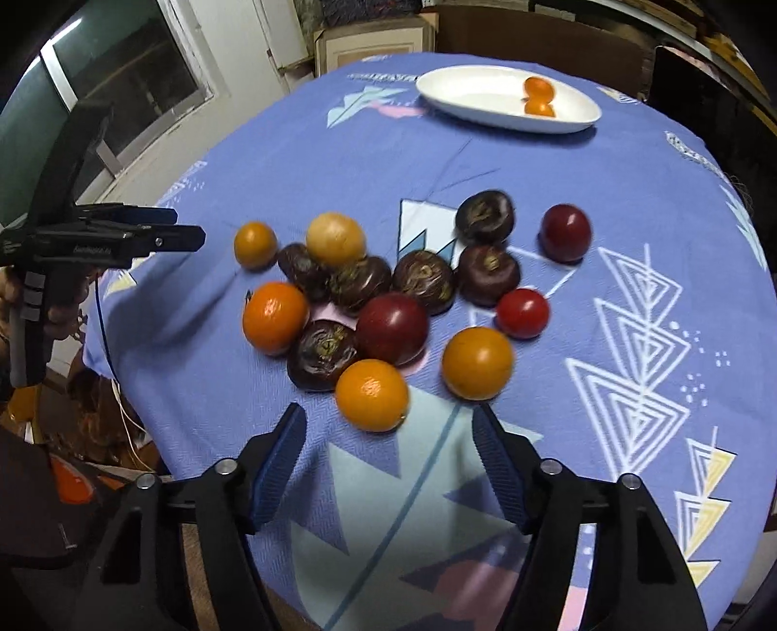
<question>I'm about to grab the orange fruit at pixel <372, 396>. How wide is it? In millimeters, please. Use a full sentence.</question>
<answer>The orange fruit at pixel <372, 396> is roughly 35 mm across.</answer>
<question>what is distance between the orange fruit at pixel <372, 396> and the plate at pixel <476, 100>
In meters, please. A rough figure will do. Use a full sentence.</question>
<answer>The plate at pixel <476, 100> lies at a distance from the orange fruit at pixel <372, 396> of about 0.41 m.</answer>
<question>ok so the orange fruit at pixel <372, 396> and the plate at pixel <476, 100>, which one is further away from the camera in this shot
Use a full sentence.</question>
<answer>Of the orange fruit at pixel <372, 396> and the plate at pixel <476, 100>, the one sitting further away is the plate.</answer>
